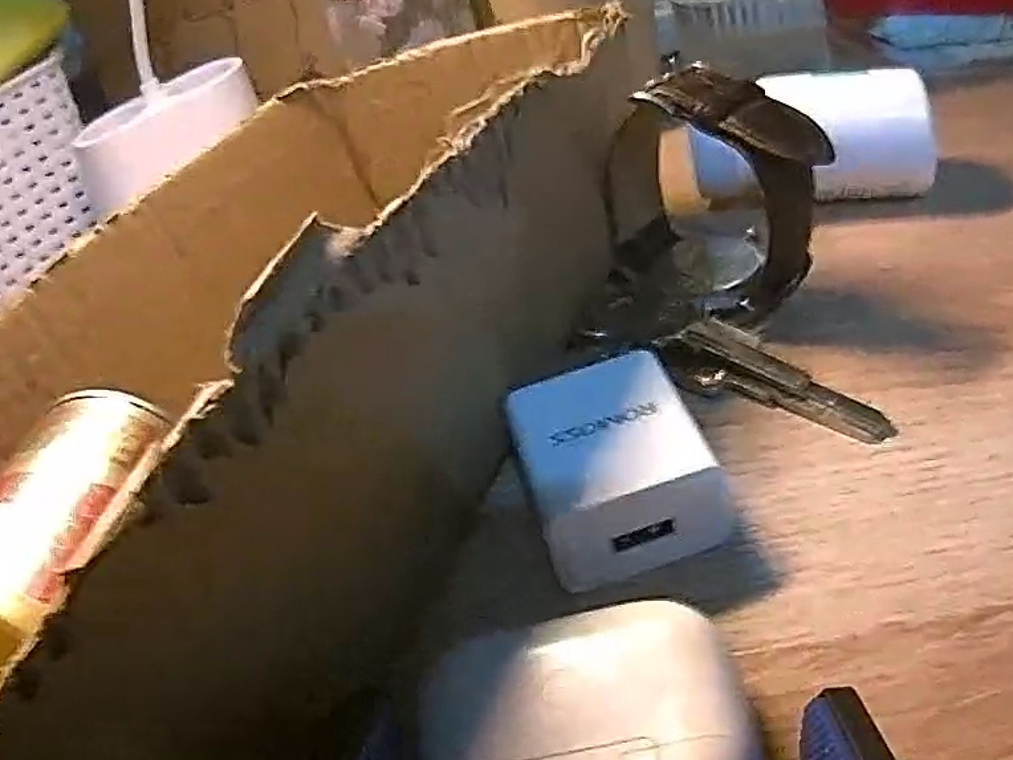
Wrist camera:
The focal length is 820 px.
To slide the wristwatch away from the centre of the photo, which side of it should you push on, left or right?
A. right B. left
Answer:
B
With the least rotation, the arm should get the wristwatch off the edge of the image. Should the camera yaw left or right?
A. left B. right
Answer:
A
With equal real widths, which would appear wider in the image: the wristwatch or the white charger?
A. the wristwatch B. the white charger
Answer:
B
